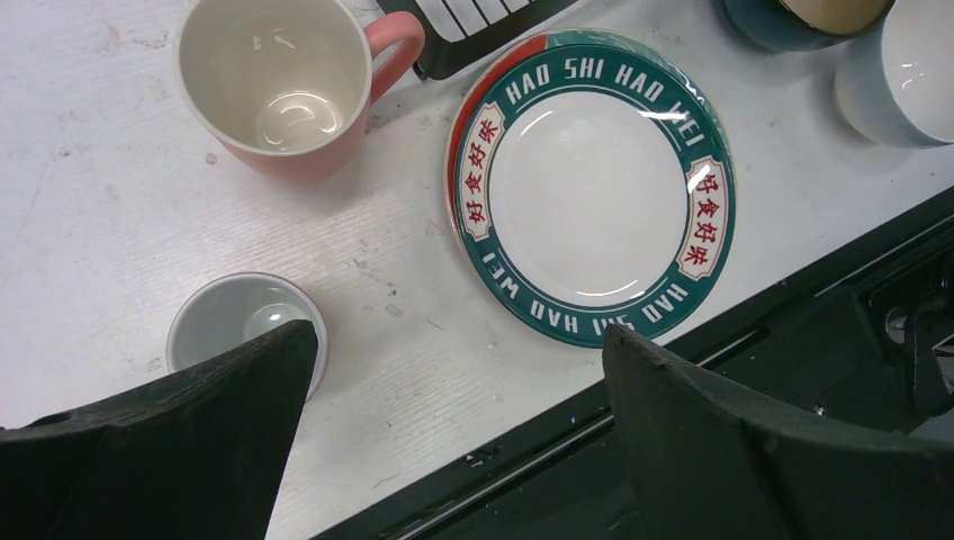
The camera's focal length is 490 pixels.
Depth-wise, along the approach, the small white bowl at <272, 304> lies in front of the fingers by 9.1 centimeters.
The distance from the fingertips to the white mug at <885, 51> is 38.9 centimeters.
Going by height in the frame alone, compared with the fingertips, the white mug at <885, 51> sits higher.
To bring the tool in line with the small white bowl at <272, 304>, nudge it left.
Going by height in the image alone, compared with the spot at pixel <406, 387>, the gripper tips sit higher.
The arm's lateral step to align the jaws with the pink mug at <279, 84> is 11.3 centimeters to the left.
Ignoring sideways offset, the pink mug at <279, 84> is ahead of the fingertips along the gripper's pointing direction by 18.8 centimeters.
